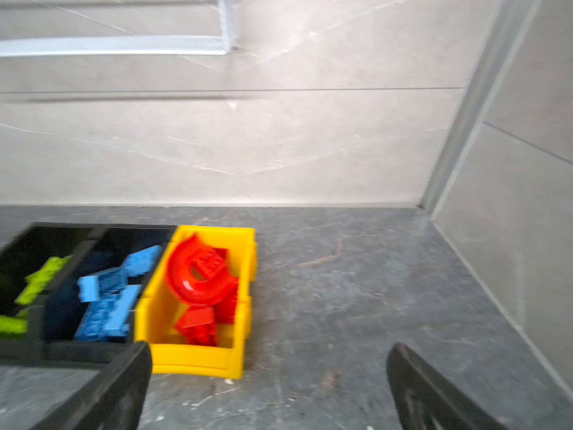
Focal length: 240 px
Q1. 5.6 centimetres wide hole, the yellow bin at column 176, row 357 pass or not
A) Yes
B) No
A1. B)

Q2. I want to know how far the lime green lego at column 33, row 278 is from the camera.
A) 35.7 centimetres
B) 20.7 centimetres
A2. A)

Q3. Where along the depth axis is the small blue lego at column 138, row 262, counting from the camera?
A) 20.1 centimetres
B) 71.6 centimetres
C) 38.0 centimetres
A3. C)

